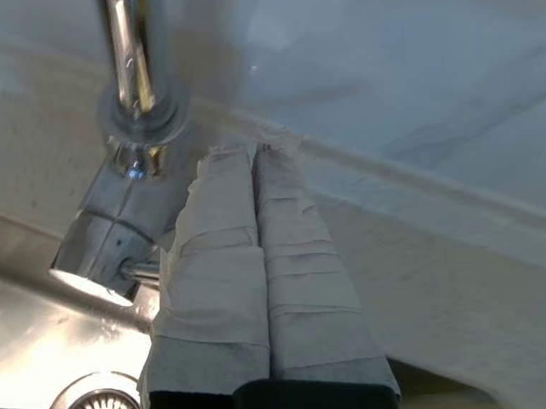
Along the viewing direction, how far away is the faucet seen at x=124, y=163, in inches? I'd estimate 8.9 in.
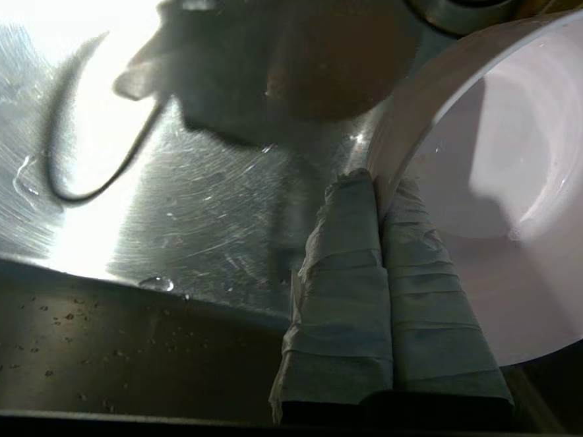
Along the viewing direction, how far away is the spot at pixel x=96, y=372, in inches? I'd estimate 8.7 in.
